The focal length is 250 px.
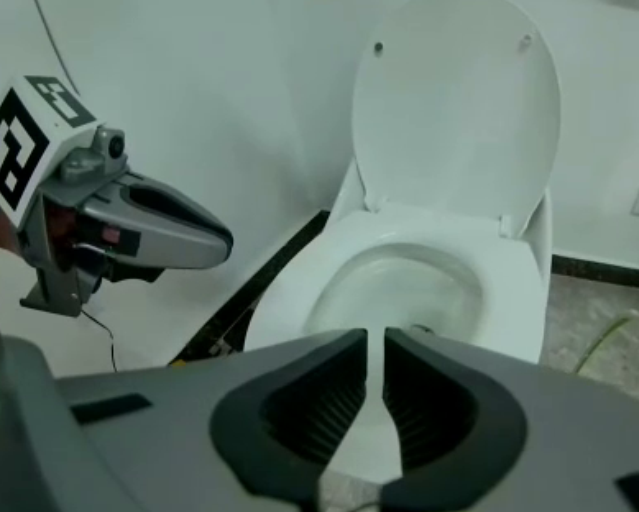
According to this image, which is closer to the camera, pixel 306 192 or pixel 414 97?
pixel 414 97

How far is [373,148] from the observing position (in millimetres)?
445

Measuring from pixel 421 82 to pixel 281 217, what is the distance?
2.602ft

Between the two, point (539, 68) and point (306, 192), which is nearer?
point (539, 68)

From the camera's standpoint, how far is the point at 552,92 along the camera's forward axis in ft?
0.649

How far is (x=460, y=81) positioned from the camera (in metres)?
0.288

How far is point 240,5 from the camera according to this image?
0.591m

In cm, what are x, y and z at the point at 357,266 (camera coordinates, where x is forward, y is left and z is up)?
(49.5, -7.4, -2.2)

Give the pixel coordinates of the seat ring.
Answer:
(505, 279)

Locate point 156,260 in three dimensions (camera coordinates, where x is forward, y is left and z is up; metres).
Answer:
(0.142, 0.097, -0.005)

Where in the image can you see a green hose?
(606, 333)

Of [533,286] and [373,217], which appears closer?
[533,286]

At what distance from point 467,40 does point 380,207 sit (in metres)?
0.347

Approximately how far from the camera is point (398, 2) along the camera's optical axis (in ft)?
1.391

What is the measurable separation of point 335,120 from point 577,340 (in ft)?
3.621

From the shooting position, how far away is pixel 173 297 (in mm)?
733

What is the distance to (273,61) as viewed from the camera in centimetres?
78.0

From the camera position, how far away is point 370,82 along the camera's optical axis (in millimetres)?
380

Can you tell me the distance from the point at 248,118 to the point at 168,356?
31.83 inches
